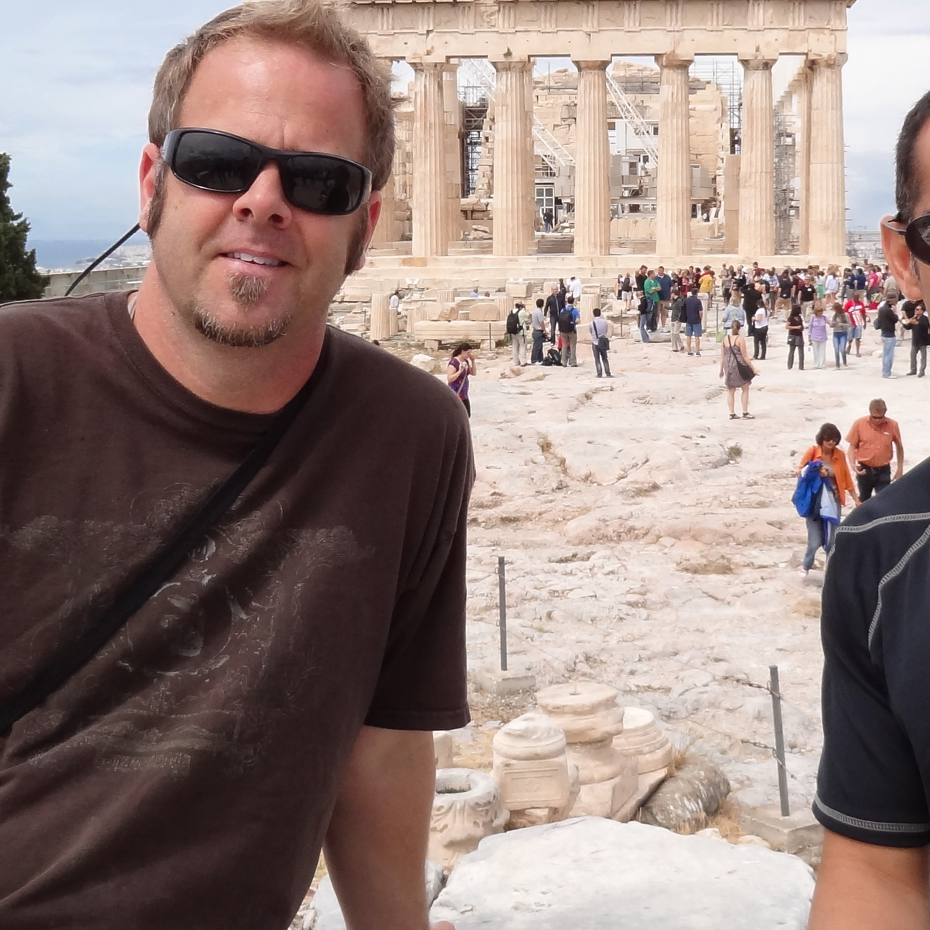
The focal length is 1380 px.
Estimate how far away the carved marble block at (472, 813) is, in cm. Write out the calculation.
Edge pixels: (448, 767), (448, 872)
True size ≈ 35.6 cm
Size in the image = 872 - 767 = 105 px
Distance = focal length * true size / size in the image = 1380 * 35.6 / 105 = 467.9 cm
